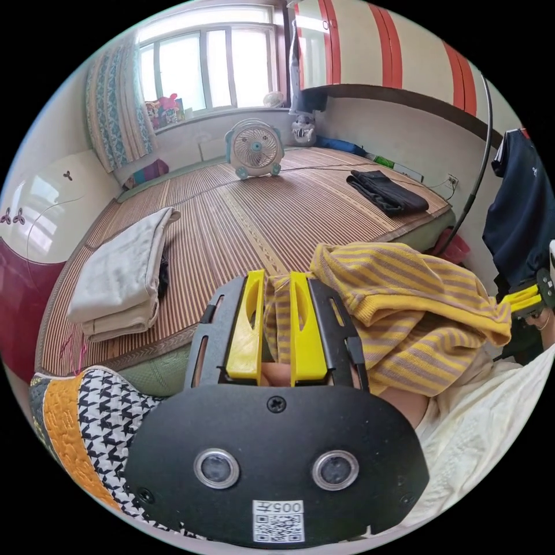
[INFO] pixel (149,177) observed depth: 131.7cm.
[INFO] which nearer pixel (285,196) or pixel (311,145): Pixel (285,196).
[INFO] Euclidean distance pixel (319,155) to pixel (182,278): 168.5cm.
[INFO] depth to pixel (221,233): 54.4cm.
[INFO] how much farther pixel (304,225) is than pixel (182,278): 12.9cm.
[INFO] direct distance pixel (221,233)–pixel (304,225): 30.1cm.
